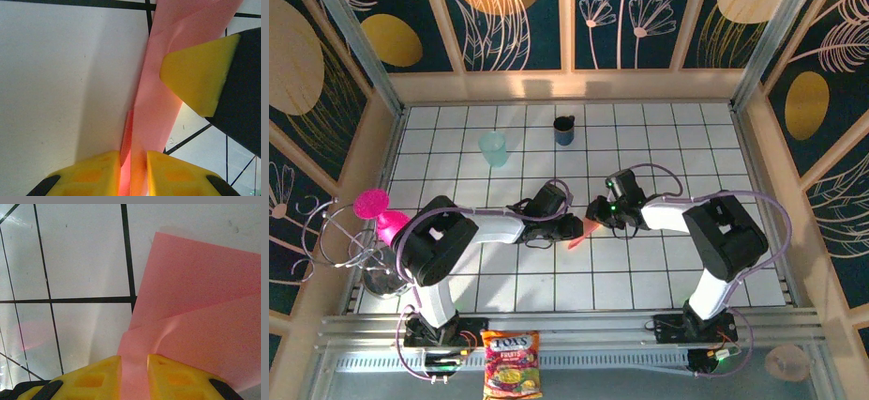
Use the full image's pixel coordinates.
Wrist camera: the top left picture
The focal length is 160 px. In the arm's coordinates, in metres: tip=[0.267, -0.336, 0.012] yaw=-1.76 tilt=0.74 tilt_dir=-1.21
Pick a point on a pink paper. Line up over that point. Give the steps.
Pink paper: pixel (157, 110)
Going straight down, the gripper lands at: (129, 156)
Offset right in the picture ≈ 0.021 m
Offset up in the picture ≈ 0.025 m
Picture right, in the arm's axes = (cos(yaw), sin(yaw)) = (cos(-1.76), sin(-1.76)) = (-0.188, -0.982)
Picture up, in the arm's axes = (-sin(yaw), cos(yaw)) = (0.982, -0.188)
Move = offset right · picture right + offset up · picture up = 0.021 · (-0.188, -0.982) + 0.025 · (0.982, -0.188) = (0.021, -0.025) m
New position = tip + move = (0.267, -0.336) + (0.021, -0.025) = (0.288, -0.361) m
Length of the move = √(0.021² + (-0.025)²) = 0.033 m
Lined up before the move (within 0.02 m)? 0.033 ≥ 0.02, so no
